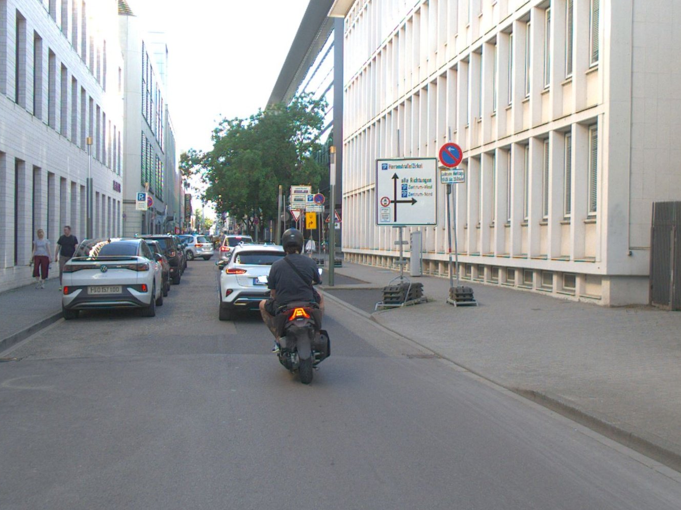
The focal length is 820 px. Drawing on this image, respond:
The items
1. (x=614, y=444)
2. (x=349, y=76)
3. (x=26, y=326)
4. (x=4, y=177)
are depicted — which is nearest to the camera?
(x=614, y=444)

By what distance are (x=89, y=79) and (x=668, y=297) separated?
28.6 meters

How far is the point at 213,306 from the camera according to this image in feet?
64.9

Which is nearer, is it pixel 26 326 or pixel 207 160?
pixel 26 326

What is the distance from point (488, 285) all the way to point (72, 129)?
1837 centimetres

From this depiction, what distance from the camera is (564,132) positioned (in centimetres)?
2005

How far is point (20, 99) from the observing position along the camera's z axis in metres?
24.9

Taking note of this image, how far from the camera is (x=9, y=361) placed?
37.7ft

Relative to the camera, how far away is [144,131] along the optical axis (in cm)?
6832

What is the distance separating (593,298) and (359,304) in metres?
5.80

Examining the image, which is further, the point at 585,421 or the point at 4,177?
the point at 4,177

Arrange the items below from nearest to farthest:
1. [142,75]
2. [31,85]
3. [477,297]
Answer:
1. [477,297]
2. [31,85]
3. [142,75]

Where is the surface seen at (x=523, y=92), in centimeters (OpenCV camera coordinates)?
(501, -426, 2256)

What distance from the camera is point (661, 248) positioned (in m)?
17.1

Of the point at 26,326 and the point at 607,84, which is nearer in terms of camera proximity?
the point at 26,326

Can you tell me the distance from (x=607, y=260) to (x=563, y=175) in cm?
341

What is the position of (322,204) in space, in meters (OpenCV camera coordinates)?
(-1.00, -2.63, 44.56)

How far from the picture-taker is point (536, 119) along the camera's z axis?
2132 cm

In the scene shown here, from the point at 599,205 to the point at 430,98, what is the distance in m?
14.8

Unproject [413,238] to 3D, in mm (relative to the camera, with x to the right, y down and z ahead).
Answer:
(2802, -588, 31378)

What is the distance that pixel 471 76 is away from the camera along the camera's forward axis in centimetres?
2646

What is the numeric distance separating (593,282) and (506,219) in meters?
5.65

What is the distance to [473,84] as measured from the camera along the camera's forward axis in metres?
26.4
